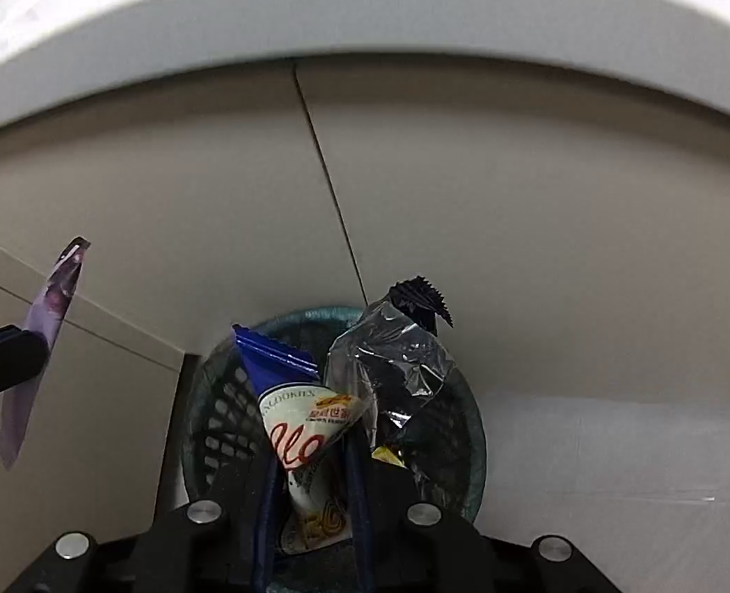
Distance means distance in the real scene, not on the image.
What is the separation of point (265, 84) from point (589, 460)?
0.90 meters

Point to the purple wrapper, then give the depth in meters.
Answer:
(19, 415), 0.126 meters

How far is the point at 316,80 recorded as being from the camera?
0.538 ft

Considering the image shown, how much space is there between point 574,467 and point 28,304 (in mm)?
1001

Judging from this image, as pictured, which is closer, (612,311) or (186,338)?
(612,311)

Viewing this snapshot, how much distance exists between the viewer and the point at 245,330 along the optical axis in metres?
0.11

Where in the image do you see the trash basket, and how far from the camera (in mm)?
[467,429], 347 mm

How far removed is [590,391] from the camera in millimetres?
614

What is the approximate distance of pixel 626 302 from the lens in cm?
30.5

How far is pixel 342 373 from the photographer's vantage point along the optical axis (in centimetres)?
11.0

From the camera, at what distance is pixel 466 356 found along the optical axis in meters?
0.53

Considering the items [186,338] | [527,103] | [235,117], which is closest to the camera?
[527,103]

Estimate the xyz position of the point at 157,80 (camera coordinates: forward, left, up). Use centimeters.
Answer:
(16.6, 9.4, 10.4)

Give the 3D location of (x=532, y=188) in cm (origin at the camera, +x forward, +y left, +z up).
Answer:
(21.0, -8.9, 5.7)

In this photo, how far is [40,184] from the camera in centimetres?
25.1

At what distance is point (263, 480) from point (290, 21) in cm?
13.1

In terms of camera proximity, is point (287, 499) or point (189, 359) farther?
point (189, 359)

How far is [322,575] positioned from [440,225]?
32.9cm

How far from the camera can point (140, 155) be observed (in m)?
0.22
